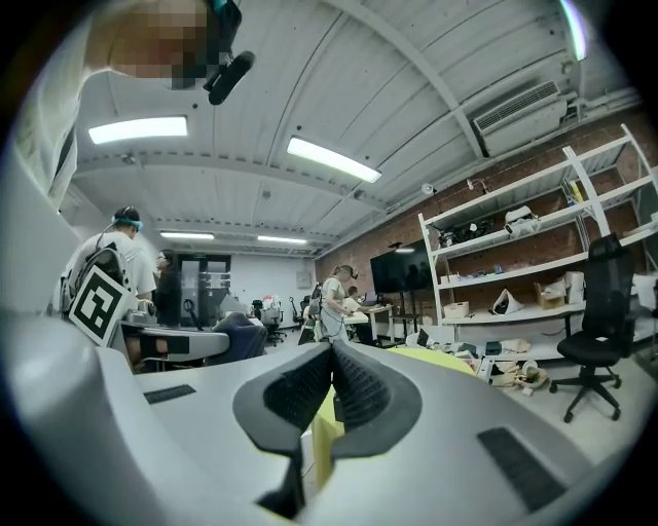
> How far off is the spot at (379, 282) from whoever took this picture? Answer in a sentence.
The spot at (379, 282) sits 2.89 m from the camera.
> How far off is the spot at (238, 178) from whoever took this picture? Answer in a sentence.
The spot at (238, 178) sits 2.13 m from the camera.
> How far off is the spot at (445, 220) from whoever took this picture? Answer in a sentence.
The spot at (445, 220) sits 1.84 m from the camera.
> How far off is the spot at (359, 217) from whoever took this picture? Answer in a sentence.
The spot at (359, 217) sits 3.90 m from the camera.
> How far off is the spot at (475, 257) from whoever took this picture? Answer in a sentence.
The spot at (475, 257) sits 1.86 m from the camera.
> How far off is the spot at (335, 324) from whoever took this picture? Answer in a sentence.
The spot at (335, 324) sits 1.90 m from the camera.
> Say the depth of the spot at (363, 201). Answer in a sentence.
The z-distance from the camera to the spot at (363, 201) is 2.96 m.
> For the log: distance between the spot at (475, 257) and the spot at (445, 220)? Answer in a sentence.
The distance separating the spot at (475, 257) and the spot at (445, 220) is roughly 0.75 m.
